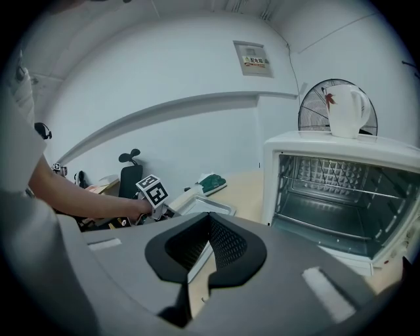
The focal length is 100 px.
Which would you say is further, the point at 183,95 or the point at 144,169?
the point at 144,169

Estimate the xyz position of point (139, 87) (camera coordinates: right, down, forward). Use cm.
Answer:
(-76.7, -83.4, 76.3)

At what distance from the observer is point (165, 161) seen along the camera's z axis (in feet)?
3.794

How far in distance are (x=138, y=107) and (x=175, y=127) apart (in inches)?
18.30

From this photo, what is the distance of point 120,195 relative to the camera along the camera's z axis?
96.6 cm

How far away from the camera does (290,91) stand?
91.4cm

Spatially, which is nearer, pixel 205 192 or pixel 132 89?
pixel 205 192

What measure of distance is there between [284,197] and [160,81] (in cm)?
132.0

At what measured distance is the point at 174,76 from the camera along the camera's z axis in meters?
0.787

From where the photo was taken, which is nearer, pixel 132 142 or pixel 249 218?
pixel 249 218

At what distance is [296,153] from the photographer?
13.7cm

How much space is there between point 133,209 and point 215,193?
369mm

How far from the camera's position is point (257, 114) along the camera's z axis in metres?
1.115

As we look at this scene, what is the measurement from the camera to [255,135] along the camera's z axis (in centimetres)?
118.9

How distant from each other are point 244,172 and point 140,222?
2.107 feet

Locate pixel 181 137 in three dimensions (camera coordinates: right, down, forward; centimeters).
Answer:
(-34.1, -31.4, 109.9)

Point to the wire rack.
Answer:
(328,231)

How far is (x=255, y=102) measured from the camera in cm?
107.1
